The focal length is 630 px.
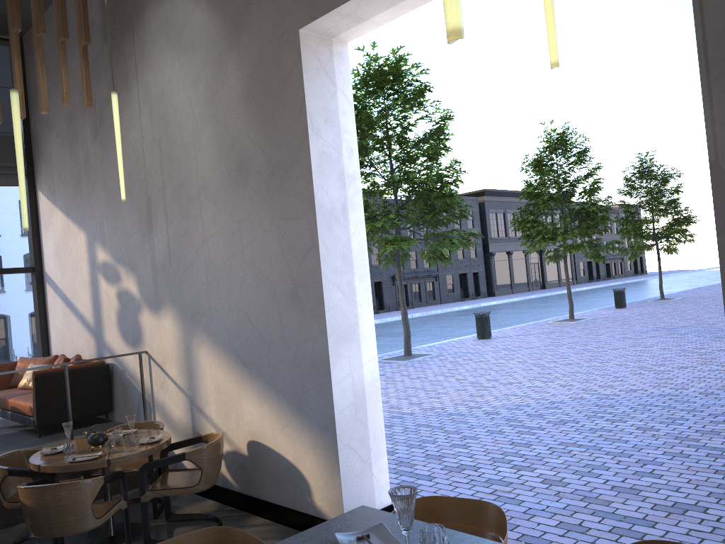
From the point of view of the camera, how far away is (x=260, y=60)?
5014mm

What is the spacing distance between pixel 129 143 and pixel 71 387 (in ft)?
9.21

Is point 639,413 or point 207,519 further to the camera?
point 639,413

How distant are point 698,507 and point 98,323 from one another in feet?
21.6

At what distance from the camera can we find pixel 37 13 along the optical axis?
6530mm

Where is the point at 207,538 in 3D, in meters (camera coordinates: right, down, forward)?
(-0.58, 1.00, 2.35)

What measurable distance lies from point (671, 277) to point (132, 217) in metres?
56.2

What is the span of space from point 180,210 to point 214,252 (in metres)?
0.72

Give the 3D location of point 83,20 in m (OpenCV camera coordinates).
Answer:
(-3.04, -2.75, 6.85)

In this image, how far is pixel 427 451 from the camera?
706 centimetres

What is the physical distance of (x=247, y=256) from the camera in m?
5.30

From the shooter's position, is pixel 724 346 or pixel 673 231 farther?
pixel 673 231

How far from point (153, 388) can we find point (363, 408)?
116 inches

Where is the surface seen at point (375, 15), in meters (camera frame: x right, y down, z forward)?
(0.09, -1.85, 4.54)

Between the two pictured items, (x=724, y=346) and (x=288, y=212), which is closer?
(x=288, y=212)

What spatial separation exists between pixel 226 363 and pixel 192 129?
218 cm

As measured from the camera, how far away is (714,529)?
441 cm

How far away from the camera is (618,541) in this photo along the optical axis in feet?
14.3

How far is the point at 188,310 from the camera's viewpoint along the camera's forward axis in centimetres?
607

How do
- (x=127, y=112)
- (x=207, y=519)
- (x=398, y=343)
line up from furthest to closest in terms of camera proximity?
(x=398, y=343)
(x=127, y=112)
(x=207, y=519)

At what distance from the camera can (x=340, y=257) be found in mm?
4769

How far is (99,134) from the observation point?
735cm

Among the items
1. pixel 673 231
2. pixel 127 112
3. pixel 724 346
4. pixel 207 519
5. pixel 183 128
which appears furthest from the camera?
pixel 673 231
